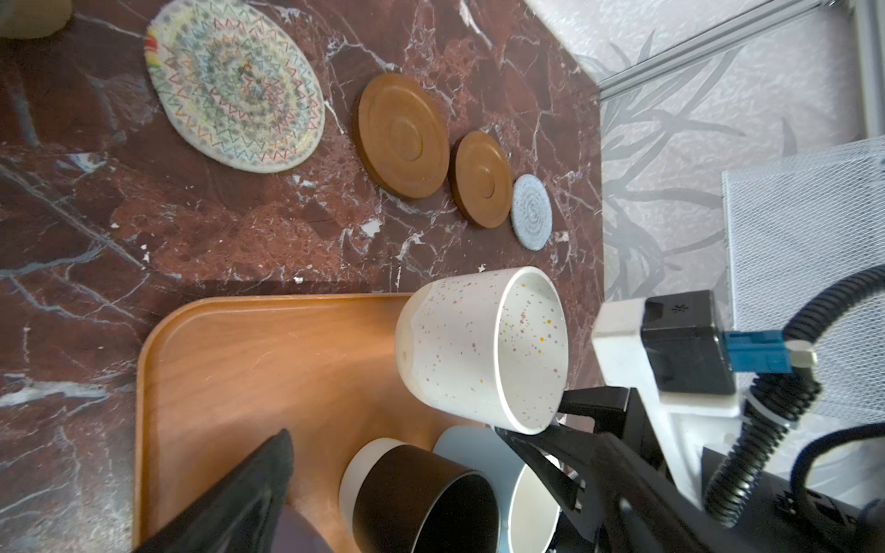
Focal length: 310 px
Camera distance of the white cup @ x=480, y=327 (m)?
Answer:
about 0.169 m
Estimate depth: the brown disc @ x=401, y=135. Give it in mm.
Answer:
about 301 mm
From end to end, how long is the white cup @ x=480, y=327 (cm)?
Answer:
about 11.7 cm
